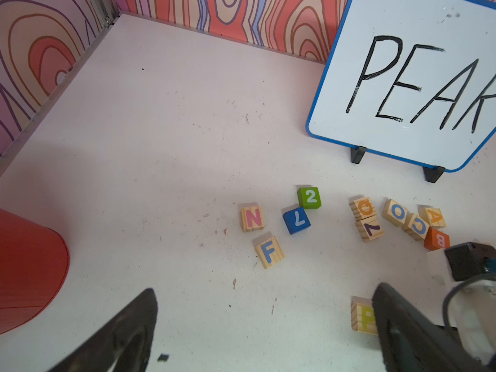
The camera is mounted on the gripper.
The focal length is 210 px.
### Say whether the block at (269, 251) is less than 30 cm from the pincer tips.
Yes.

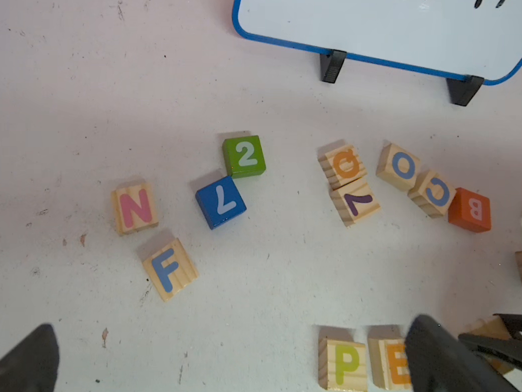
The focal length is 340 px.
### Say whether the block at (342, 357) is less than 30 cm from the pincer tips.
Yes.

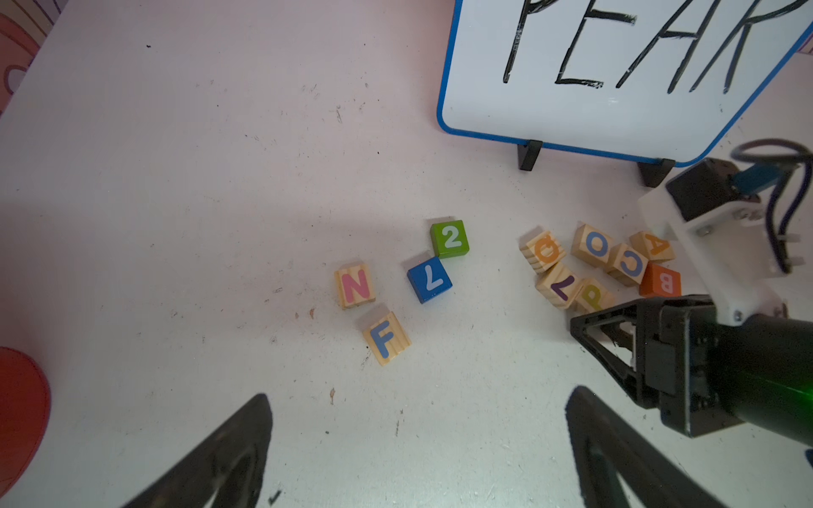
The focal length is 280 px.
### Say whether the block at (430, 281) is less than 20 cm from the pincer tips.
Yes.

